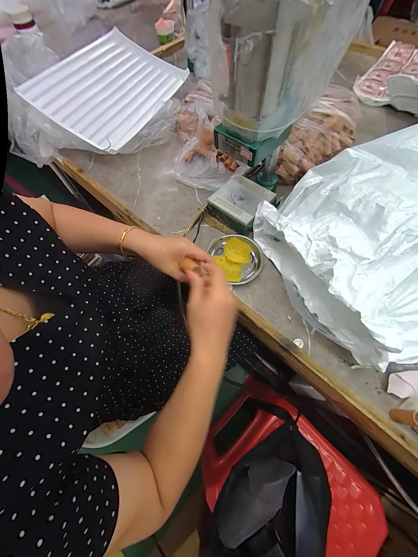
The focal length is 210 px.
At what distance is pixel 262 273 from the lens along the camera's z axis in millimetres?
470

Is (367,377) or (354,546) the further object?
(354,546)

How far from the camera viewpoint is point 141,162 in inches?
25.81

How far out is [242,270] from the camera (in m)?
0.476

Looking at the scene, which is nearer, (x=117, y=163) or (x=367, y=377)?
(x=367, y=377)

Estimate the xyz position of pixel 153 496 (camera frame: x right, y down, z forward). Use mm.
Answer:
(-67, 264, 252)

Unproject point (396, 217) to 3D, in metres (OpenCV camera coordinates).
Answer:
(0.293, -0.096, 0.325)

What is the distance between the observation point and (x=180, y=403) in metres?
0.271

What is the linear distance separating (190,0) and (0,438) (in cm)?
124.4

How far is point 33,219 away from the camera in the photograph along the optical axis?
0.762 ft

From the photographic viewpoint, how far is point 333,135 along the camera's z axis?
537 mm

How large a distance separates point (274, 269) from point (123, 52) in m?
0.927

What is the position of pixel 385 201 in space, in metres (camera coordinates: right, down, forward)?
(0.289, -0.126, 0.342)

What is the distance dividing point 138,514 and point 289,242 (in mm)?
436

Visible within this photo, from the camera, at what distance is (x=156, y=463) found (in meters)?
0.266

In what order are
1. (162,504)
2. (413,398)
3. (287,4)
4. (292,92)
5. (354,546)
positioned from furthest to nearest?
(354,546), (413,398), (292,92), (162,504), (287,4)

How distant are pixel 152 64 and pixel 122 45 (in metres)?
0.134

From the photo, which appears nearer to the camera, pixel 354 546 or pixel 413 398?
pixel 413 398

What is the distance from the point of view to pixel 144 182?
0.624m

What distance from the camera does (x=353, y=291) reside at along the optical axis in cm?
31.4

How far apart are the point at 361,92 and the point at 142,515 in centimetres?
117.8

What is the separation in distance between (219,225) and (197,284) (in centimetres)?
27.8

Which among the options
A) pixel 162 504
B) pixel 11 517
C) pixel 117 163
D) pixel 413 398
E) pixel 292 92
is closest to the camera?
pixel 11 517
